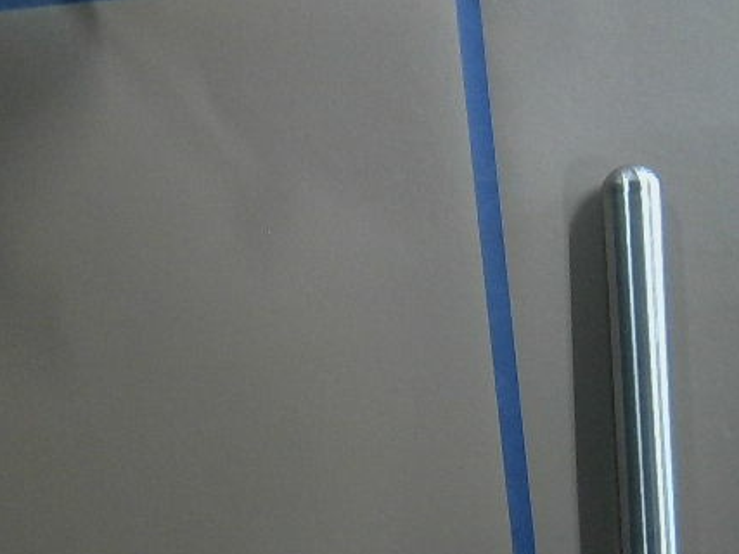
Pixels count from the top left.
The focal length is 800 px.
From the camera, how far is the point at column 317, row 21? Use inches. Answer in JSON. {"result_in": 13.4}
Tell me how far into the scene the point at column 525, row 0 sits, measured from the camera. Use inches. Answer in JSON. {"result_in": 13.3}
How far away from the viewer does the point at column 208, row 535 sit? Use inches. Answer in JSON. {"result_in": 13.5}
